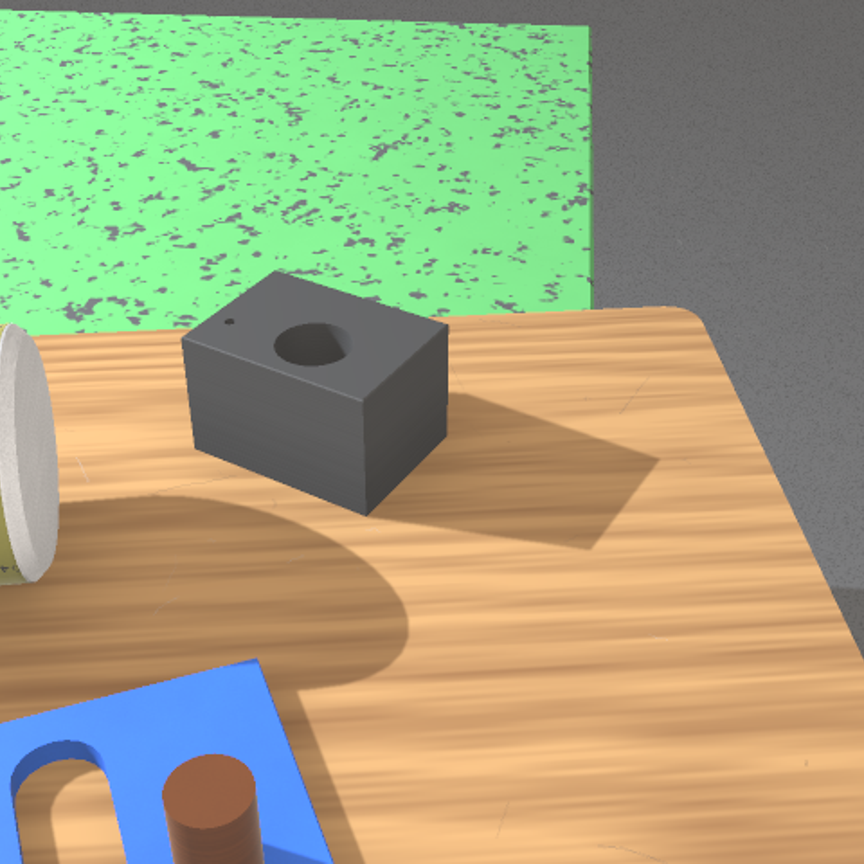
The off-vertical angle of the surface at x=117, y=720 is 90 degrees.
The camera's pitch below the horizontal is 36 degrees.
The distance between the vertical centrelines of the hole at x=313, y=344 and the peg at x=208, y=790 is 7.5 inches.
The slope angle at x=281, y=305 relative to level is 0 degrees.
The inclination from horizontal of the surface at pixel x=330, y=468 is 90 degrees.
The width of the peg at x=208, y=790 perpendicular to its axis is 0.9 inches.
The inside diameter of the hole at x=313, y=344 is 1.1 inches.
